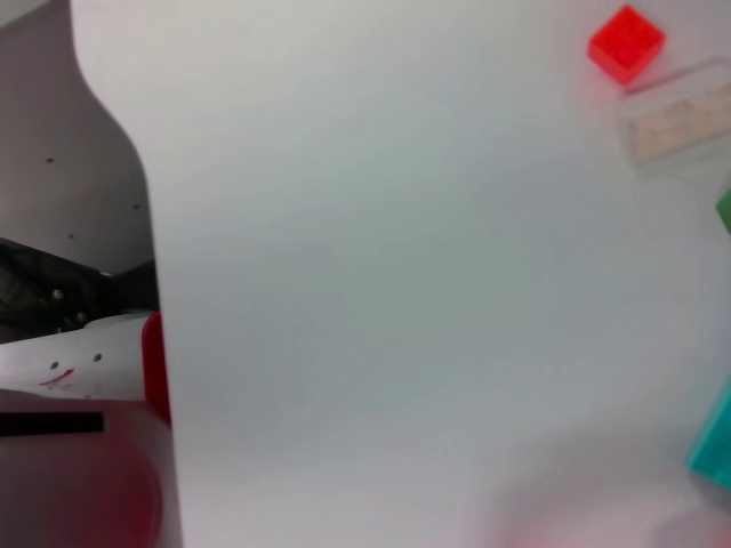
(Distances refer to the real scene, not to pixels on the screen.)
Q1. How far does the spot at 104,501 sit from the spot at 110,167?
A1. 36.9 centimeters

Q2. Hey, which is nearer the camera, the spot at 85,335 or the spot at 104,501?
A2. The spot at 104,501

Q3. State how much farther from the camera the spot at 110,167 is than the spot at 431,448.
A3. 56.0 centimeters

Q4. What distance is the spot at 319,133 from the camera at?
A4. 23.4 centimeters

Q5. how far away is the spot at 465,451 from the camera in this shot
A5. 20.6 centimeters

